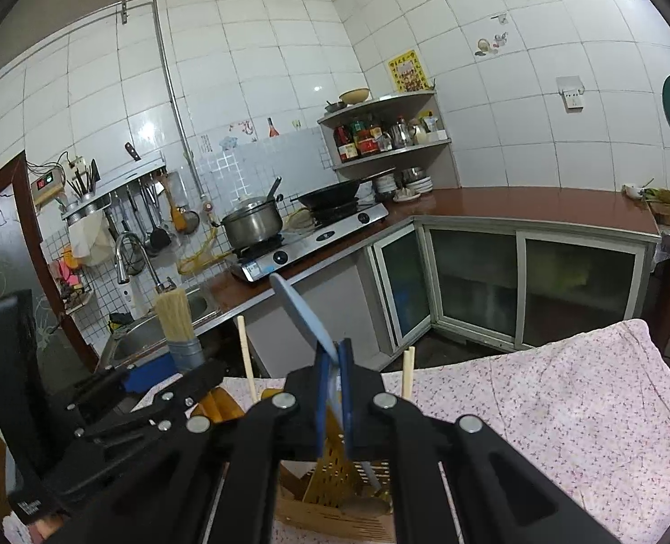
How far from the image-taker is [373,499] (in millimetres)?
149

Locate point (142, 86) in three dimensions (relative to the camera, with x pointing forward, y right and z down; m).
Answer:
(0.959, -1.019, -0.996)

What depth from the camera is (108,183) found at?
94.7 centimetres

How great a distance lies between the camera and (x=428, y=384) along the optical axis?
0.374 meters

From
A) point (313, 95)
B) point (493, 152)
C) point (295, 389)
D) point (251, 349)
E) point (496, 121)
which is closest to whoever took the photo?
point (295, 389)

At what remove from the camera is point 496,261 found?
1.034m

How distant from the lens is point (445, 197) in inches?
56.12

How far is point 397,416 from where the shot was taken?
0.071 metres

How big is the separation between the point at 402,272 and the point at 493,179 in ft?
2.662

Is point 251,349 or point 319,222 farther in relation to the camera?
point 319,222

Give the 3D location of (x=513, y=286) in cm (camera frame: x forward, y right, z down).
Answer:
(100.2, 75.2, 6.2)

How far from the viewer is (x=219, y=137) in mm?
1271

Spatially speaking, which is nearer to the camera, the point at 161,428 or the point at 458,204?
the point at 161,428

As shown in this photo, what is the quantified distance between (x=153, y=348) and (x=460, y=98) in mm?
1898

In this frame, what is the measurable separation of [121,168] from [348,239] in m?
1.191

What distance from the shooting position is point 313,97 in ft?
5.005

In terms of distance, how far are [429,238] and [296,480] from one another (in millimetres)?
1209

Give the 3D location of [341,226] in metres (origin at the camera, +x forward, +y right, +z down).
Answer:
(1.159, 0.027, -0.190)

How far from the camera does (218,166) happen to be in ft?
4.256

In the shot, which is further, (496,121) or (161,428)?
(496,121)

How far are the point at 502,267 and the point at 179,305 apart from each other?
1175 millimetres

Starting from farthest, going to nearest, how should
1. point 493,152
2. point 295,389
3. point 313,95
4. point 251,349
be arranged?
point 313,95 > point 493,152 > point 251,349 > point 295,389

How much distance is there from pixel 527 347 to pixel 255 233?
1.287 m
